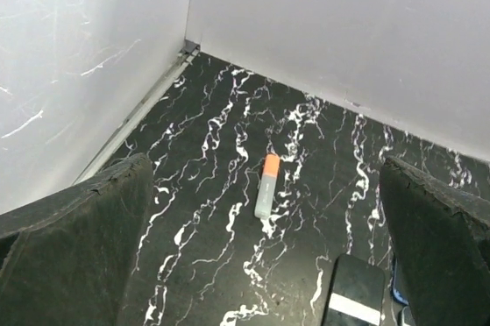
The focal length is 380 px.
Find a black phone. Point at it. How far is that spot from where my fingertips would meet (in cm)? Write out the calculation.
Where the fingertips would meet: pixel (264, 164), depth ≈ 14.9 cm
Black phone: pixel (353, 308), depth ≈ 49.7 cm
Ahead = object depth - fingertip depth = 49.7 - 14.9 = 34.8 cm
Right of the fingertips ≈ 11.1 cm
Down from the fingertips ≈ 23.1 cm
Total distance = sqrt(ahead^2 + right^2 + down^2) = sqrt(34.8^2 + 11.1^2 + 23.1^2) = 43.2 cm
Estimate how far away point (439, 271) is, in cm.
9.7
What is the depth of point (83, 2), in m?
0.422
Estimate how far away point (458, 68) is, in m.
0.735
